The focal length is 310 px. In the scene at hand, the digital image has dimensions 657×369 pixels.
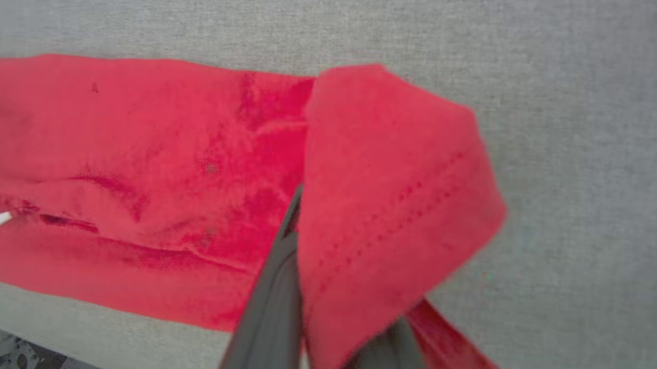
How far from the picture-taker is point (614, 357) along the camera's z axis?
5.22 inches

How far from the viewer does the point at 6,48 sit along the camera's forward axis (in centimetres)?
19.5

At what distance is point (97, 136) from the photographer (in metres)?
0.175

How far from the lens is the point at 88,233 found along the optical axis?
0.580 ft

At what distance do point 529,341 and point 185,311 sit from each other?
0.552ft

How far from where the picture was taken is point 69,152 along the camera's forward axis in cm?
17.8

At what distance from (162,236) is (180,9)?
12.8 centimetres

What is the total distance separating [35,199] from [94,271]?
0.201 ft

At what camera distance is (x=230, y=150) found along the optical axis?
158 mm

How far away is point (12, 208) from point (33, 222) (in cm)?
1.9

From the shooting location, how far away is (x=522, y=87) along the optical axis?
0.139 meters

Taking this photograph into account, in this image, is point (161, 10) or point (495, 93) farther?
point (161, 10)

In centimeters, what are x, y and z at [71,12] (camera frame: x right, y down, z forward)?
(-16.5, -11.0, 18.3)

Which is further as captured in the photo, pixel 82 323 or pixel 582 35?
pixel 82 323

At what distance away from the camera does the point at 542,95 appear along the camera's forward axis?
0.450 feet

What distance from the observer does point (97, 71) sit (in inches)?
6.89

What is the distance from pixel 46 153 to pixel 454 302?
246 millimetres

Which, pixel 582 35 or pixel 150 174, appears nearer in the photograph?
pixel 582 35

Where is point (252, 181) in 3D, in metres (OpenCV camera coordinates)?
(-0.039, -0.002, 0.156)

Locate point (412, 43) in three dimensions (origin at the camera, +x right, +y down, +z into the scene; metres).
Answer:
(0.040, -0.068, 0.146)

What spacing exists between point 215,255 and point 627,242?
0.625 feet
